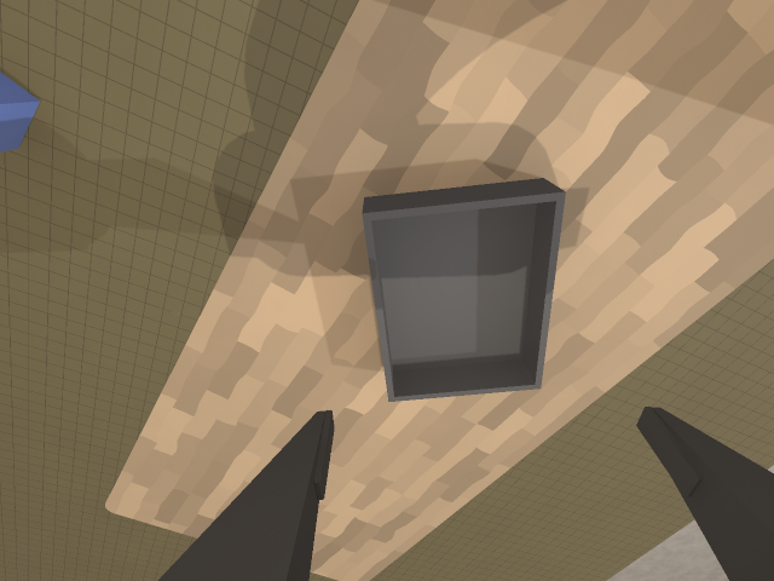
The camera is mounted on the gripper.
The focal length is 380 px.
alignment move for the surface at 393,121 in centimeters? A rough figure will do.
The offset is 3 cm to the left and 8 cm up.
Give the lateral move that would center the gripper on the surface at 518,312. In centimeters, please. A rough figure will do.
Looks like 4 cm to the right.
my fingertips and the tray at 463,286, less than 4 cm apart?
No
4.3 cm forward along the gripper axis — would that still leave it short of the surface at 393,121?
Yes
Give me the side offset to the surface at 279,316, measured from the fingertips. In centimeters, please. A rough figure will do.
Around 9 cm to the left.
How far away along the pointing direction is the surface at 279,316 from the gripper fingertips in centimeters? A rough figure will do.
8 cm ahead.
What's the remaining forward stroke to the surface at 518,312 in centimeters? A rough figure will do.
Something like 8 cm.
